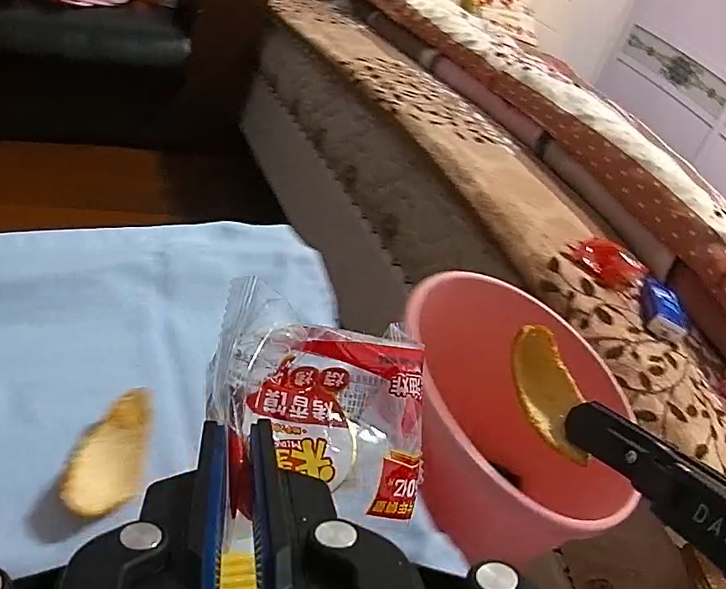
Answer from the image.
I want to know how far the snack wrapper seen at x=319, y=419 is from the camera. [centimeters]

13.4 cm

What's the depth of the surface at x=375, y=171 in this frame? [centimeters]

87.2 cm

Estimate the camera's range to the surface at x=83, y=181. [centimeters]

110.1 cm

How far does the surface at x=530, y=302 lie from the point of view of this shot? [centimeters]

43.1 cm

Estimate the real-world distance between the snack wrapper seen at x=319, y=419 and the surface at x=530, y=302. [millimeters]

337 mm

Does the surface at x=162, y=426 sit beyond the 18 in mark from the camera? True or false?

false

